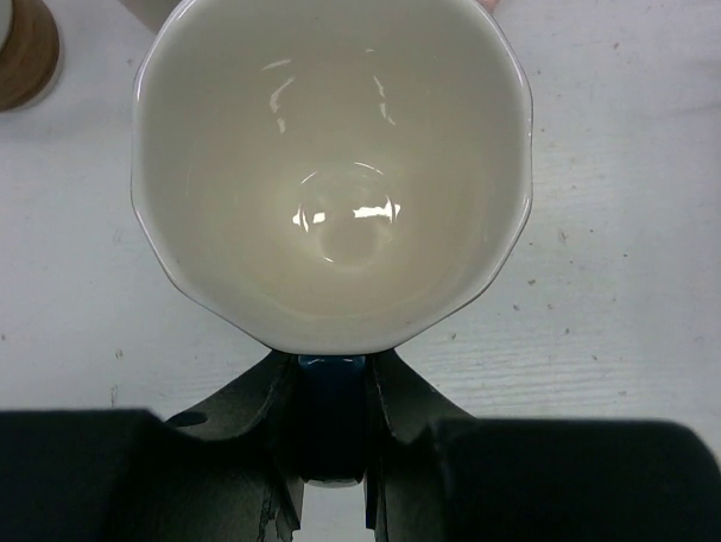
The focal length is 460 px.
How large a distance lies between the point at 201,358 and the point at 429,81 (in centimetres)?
18.9

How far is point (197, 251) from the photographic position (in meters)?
0.104

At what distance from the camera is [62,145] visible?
0.243 metres

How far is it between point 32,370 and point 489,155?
10.09 inches

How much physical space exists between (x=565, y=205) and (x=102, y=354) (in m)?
0.256

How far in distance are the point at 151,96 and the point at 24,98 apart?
0.182 meters

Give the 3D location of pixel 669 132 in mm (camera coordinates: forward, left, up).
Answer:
(245, -165, 74)

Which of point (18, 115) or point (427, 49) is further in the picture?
point (18, 115)

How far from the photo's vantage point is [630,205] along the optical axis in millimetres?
244

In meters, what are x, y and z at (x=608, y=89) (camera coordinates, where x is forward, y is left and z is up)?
(0.246, -0.132, 0.096)

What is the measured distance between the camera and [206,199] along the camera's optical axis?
0.363 feet

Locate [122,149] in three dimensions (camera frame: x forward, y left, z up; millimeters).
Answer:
(243, 125, 64)

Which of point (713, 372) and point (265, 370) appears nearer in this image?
point (265, 370)

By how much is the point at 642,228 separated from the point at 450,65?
0.192m

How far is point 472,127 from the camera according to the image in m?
0.106

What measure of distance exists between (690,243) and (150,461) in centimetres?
28.4

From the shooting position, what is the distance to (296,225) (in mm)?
128

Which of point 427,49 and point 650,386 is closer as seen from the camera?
point 427,49

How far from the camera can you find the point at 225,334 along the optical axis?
0.791ft

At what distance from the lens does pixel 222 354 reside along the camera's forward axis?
24.1 centimetres

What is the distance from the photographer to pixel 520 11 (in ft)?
0.809
